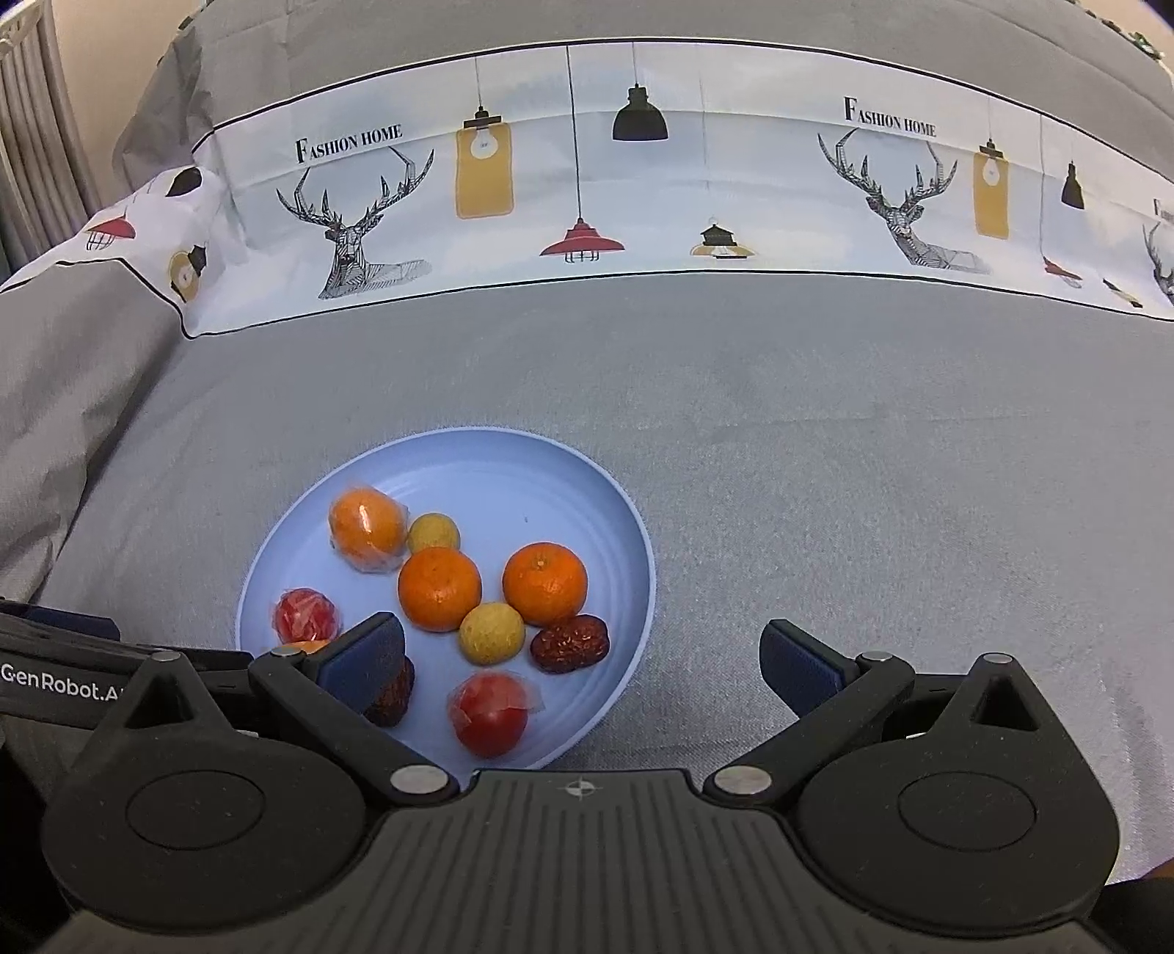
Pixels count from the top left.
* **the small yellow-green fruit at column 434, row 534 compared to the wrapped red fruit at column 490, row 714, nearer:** wrapped red fruit
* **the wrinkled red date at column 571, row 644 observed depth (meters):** 0.219
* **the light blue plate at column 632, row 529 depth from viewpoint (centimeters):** 25.1
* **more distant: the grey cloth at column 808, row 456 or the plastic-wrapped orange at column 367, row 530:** grey cloth
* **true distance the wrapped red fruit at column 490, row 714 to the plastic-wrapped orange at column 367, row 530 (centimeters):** 11.3
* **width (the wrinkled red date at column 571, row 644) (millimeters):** 21
